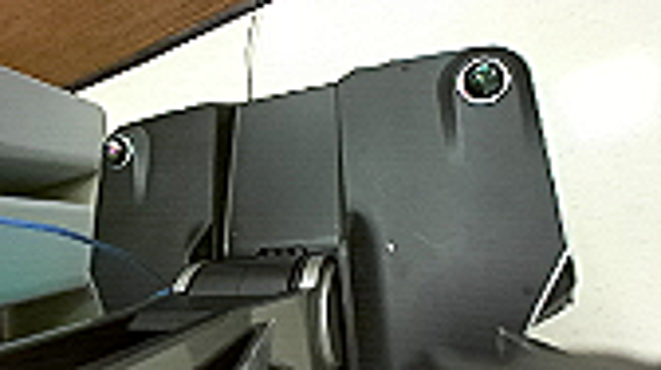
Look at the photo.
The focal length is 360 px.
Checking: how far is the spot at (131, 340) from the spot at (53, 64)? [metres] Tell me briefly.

distance from the spot at (131, 340) to the spot at (53, 64) is roughly 0.941 metres

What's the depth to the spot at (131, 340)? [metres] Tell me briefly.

The distance from the camera to the spot at (131, 340) is 0.246 metres.

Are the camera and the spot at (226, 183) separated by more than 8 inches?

Yes.

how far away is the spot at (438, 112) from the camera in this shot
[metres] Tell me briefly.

The range from the camera to the spot at (438, 112) is 0.413 metres.

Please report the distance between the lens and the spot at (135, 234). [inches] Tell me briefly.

The spot at (135, 234) is at a depth of 20.7 inches.

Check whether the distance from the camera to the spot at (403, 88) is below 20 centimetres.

No.

